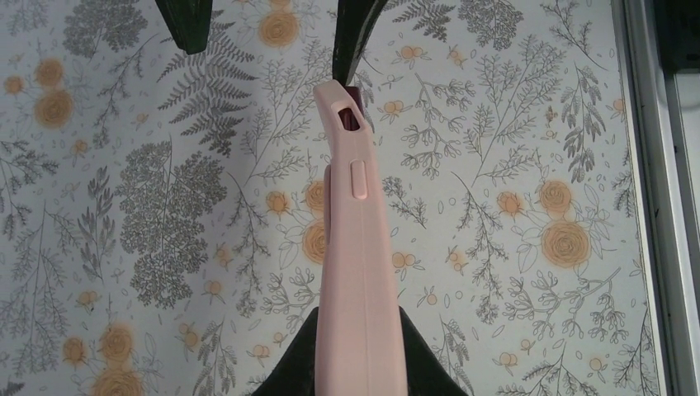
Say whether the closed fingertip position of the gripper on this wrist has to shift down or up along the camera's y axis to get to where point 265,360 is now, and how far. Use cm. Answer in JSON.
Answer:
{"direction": "down", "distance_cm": 10.4}

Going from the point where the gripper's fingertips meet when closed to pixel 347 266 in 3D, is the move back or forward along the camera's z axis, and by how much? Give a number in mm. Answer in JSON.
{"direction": "back", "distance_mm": 26}

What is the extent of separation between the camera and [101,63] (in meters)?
0.36

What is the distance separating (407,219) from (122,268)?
26.0cm

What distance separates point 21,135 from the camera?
352 millimetres

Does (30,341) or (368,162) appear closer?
(368,162)

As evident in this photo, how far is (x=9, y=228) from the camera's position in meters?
0.34

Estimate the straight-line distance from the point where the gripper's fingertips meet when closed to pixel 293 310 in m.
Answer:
0.23

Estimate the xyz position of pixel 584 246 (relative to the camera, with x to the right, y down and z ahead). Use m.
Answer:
(0.195, 0.041, 0.297)

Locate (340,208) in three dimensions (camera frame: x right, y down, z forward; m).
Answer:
(-0.002, 0.003, 0.081)

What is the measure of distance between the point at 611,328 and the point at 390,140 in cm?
23.8

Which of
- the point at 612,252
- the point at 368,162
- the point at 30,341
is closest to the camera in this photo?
the point at 368,162

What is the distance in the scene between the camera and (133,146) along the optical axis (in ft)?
1.12

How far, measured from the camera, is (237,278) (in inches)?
12.31

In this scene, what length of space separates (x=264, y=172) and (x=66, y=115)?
0.703 feet

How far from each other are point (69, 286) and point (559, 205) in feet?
1.45

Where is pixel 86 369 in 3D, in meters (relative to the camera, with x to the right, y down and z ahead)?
(-0.232, 0.150, 0.309)

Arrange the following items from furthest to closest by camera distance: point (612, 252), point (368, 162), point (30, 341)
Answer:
point (30, 341)
point (612, 252)
point (368, 162)

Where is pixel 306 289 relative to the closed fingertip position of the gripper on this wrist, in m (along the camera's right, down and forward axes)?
(-0.040, 0.045, 0.212)

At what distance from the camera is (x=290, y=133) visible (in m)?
0.33

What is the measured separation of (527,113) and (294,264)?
0.25 meters

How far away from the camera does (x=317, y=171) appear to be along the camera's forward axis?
1.063 feet

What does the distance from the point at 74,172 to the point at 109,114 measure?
65 millimetres

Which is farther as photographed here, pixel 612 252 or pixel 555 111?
pixel 555 111

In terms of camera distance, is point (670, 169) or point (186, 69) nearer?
point (670, 169)

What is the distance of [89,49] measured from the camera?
0.36m

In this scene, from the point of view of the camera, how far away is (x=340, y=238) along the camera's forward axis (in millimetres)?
74
